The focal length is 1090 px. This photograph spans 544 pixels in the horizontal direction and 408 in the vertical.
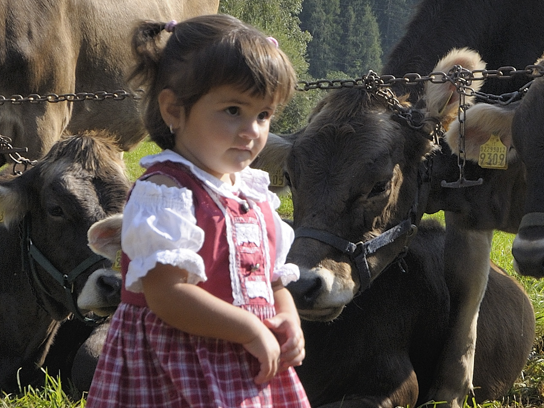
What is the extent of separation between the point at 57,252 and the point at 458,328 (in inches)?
72.1

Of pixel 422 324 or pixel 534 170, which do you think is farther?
pixel 422 324

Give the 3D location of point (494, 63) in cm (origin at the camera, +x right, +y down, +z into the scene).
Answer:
(114, -71, 559)

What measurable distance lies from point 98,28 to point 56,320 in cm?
253

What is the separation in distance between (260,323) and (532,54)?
345cm

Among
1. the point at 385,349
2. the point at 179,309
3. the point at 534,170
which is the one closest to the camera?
the point at 179,309

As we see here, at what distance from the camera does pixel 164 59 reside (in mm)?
2672

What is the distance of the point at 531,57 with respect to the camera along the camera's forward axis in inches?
217

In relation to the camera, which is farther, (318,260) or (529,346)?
(529,346)

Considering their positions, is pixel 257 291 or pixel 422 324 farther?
pixel 422 324

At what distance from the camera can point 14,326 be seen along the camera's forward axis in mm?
5311

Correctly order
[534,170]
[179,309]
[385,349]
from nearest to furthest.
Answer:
[179,309]
[534,170]
[385,349]

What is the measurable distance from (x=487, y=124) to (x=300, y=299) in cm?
117

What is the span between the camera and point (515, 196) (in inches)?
198

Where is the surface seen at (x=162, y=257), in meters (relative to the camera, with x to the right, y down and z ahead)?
(-0.24, 0.12, 2.39)

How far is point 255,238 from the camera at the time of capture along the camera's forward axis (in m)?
2.66

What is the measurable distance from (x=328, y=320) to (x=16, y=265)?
6.35 ft

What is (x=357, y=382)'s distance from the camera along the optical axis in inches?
191

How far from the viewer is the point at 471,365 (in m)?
4.91

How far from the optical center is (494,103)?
4.84 m

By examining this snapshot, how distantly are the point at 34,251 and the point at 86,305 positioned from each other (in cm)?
82

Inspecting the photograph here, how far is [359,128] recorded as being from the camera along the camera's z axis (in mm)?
4429

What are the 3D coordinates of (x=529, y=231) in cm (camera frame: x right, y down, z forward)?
(94, 10, 395)
